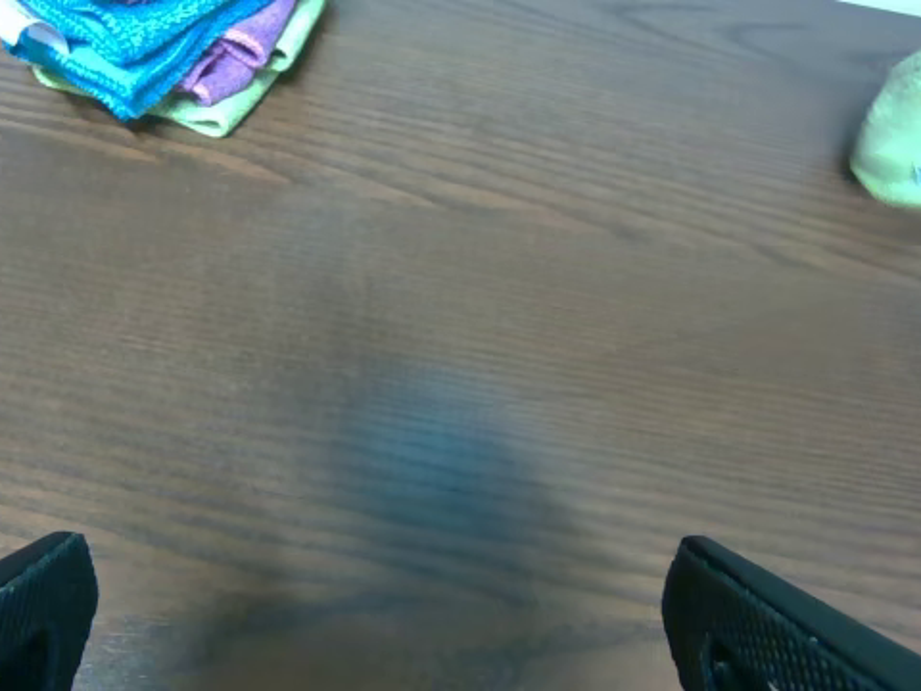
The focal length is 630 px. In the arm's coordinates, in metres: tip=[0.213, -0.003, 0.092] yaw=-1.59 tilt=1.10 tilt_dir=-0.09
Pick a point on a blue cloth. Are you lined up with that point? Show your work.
Blue cloth: pixel (129, 85)
Where the gripper would land if lowered vertically: (315, 676)
Error right in the picture ≈ -0.095 m
Error up in the picture ≈ 0.212 m
Picture right, in the arm's axes = (cos(yaw), sin(yaw)) = (cos(-1.59), sin(-1.59)) = (-0.019, -1.000)
Picture up, in the arm's axes = (-sin(yaw), cos(yaw)) = (1.000, -0.019)
Move = error right × picture right + error up × picture up = -0.095 × (-0.019, -1.000) + 0.212 × (1.000, -0.019) = (0.214, 0.091) m
New position = tip + move = (0.213, -0.003) + (0.214, 0.091) = (0.427, 0.088) m
Length of the move = √(0.214² + 0.091²) = 0.233 m
Lined up (within 0.02 m)? 0.233 ≥ 0.02, so no
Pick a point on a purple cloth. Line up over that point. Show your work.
Purple cloth: pixel (219, 77)
Where the gripper would land if lowered vertically: (315, 676)
Error right in the picture ≈ -0.064 m
Error up in the picture ≈ 0.247 m
Picture right, in the arm's axes = (cos(yaw), sin(yaw)) = (cos(-1.59), sin(-1.59)) = (-0.019, -1.000)
Picture up, in the arm's axes = (-sin(yaw), cos(yaw)) = (1.000, -0.019)
Move = error right × picture right + error up × picture up = -0.064 × (-0.019, -1.000) + 0.247 × (1.000, -0.019) = (0.248, 0.059) m
New position = tip + move = (0.213, -0.003) + (0.248, 0.059) = (0.461, 0.056) m
Length of the move = √(0.248² + 0.059²) = 0.255 m
Already lined up (within 0.02 m)? 0.255 ≥ 0.02, so no
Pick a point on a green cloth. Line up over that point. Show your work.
Green cloth: pixel (918, 169)
Where the gripper would land if lowered vertically: (315, 676)
Error right in the picture ≈ 0.316 m
Error up in the picture ≈ 0.256 m
Picture right, in the arm's axes = (cos(yaw), sin(yaw)) = (cos(-1.59), sin(-1.59)) = (-0.019, -1.000)
Picture up, in the arm's axes = (-sin(yaw), cos(yaw)) = (1.000, -0.019)
Move = error right × picture right + error up × picture up = 0.316 × (-0.019, -1.000) + 0.256 × (1.000, -0.019) = (0.250, -0.321) m
New position = tip + move = (0.213, -0.003) + (0.250, -0.321) = (0.463, -0.324) m
Length of the move = √(0.250² + (-0.321)²) = 0.407 m
Already lined up (within 0.02 m)? 0.407 ≥ 0.02, so no
